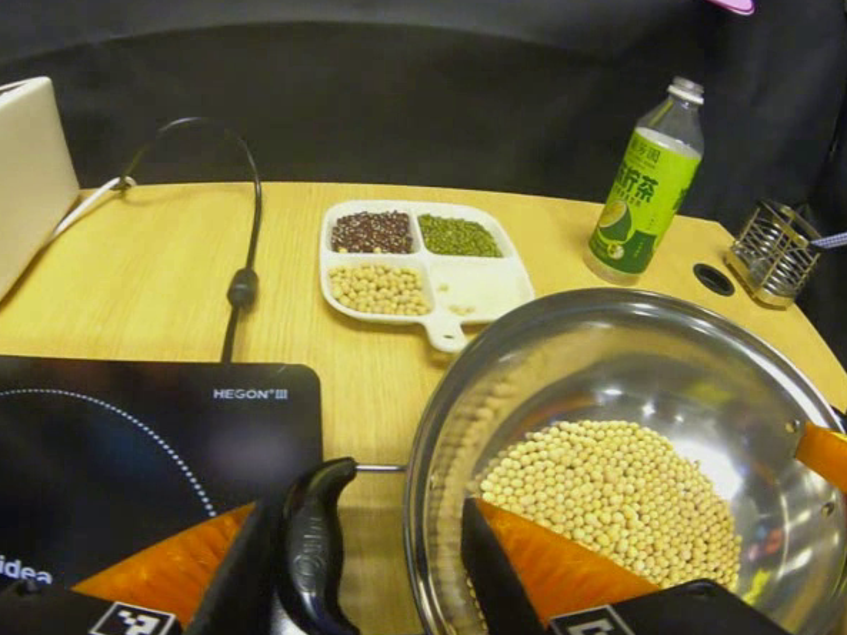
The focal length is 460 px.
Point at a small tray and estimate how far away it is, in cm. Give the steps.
Location: (476, 287)
Edge pixels: (319, 271), (530, 281)
Size in the image = √((530 - 319)² + (281 - 271)²) = 211 px
Physical size ≈ 15.3 cm
Depth = focal length · physical size / size in the image = 460 · 15.3 / 211 = 33.4 cm
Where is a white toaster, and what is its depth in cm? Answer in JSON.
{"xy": [6, 184], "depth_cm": 25.0}
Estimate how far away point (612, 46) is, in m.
0.400
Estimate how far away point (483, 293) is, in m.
0.308
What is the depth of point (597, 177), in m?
0.526
